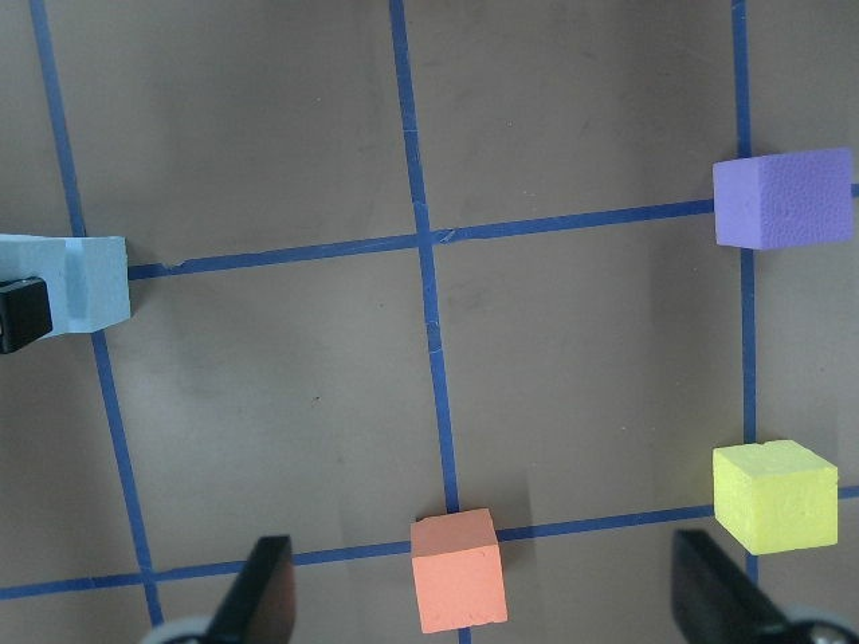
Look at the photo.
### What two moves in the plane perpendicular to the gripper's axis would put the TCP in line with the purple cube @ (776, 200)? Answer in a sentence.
It's 205 millimetres right and 108 millimetres up in the gripper's frame.

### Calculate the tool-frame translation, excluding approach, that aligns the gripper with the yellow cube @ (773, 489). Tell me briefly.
The gripper should go 225 millimetres right and 88 millimetres down.

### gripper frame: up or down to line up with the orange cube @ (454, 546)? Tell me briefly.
The gripper should go down.

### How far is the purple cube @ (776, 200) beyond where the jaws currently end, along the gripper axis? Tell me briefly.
About 249 millimetres.

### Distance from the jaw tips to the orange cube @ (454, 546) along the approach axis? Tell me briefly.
267 millimetres along the approach axis.

